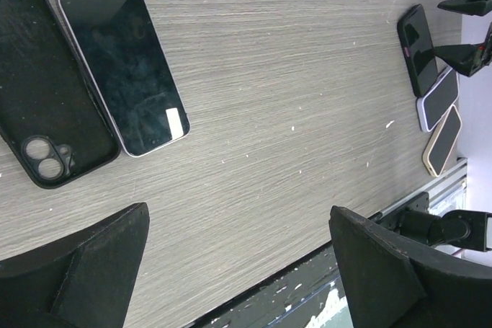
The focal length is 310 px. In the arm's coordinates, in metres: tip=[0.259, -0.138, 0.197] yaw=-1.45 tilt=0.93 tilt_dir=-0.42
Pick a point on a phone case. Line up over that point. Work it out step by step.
Phone case: pixel (2, 40)
Going straight down, the gripper lands at: (129, 171)
Gap right in the image ≈ -0.091 m
Gap up in the image ≈ 0.105 m
Image right, in the arm's axes = (cos(yaw), sin(yaw)) = (cos(-1.45), sin(-1.45)) = (0.121, -0.993)
Image up, in the arm's axes = (-sin(yaw), cos(yaw)) = (0.993, 0.121)
Move = gap right · image right + gap up · image up = -0.091 · (0.121, -0.993) + 0.105 · (0.993, 0.121) = (0.093, 0.103) m
Target = tip + move = (0.259, -0.138) + (0.093, 0.103) = (0.352, -0.035) m
Distance to move = √(0.093² + 0.103²) = 0.139 m
Lined up before the move (within 0.02 m)? 0.139 ≥ 0.02, so no
